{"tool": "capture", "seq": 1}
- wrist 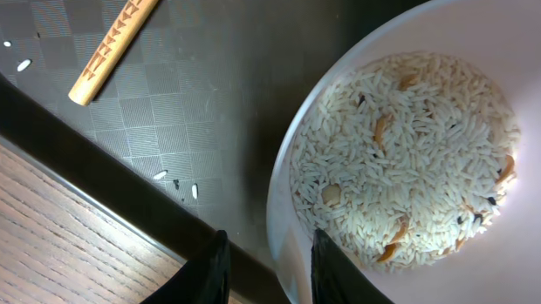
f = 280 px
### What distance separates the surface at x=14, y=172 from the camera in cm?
12

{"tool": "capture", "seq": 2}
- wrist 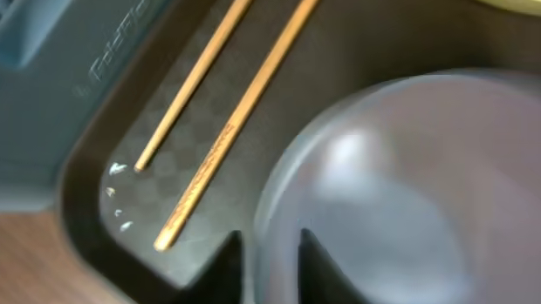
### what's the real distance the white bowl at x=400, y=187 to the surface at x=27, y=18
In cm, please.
16

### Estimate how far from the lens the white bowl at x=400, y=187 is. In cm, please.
12

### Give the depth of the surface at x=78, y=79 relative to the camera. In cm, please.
13

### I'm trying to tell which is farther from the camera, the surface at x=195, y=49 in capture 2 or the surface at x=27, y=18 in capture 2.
surface at x=195, y=49 in capture 2

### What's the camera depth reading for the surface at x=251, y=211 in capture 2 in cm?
14

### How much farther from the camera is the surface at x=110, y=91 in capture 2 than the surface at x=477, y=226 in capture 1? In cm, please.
3

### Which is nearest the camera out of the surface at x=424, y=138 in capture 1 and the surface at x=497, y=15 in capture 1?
surface at x=497, y=15 in capture 1

